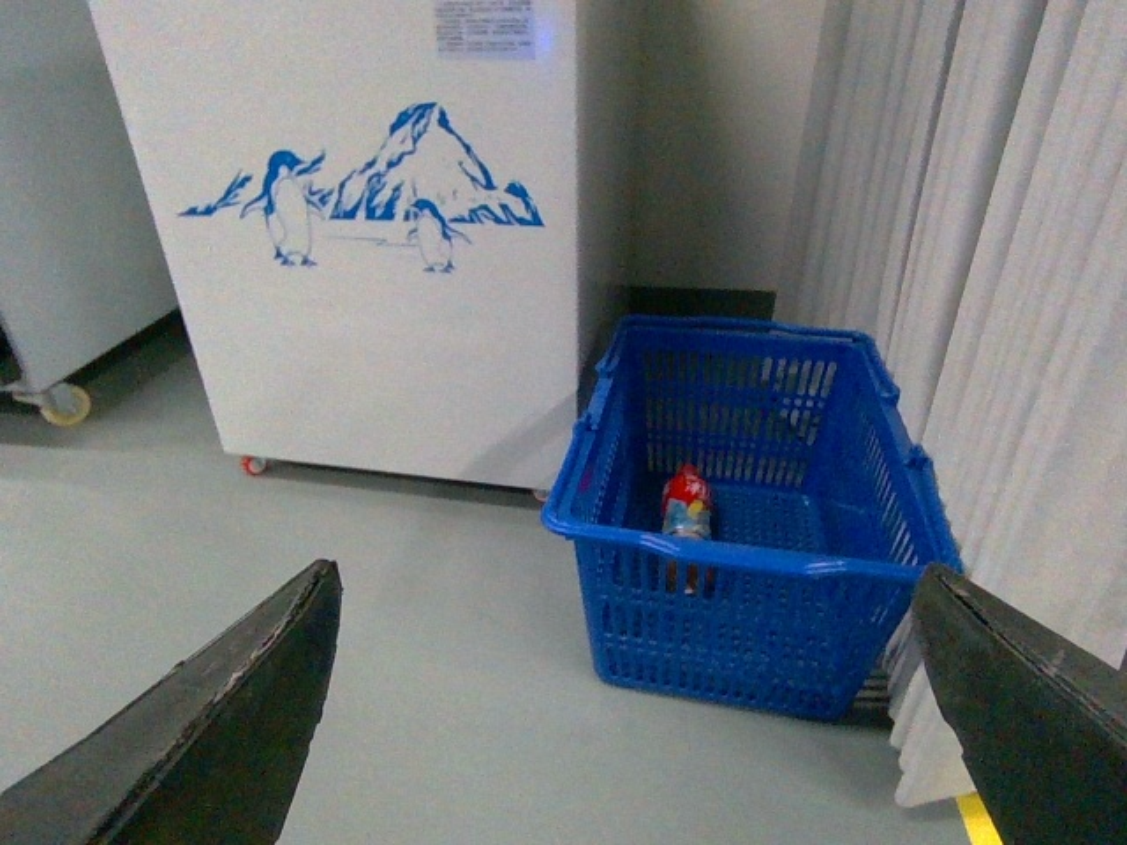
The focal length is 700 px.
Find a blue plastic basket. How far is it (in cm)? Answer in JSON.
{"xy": [740, 606], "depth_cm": 62.5}
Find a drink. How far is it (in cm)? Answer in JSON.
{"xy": [685, 502], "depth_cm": 86.9}
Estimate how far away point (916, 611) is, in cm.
10.1
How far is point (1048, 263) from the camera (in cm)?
45.2
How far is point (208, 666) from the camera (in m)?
0.077
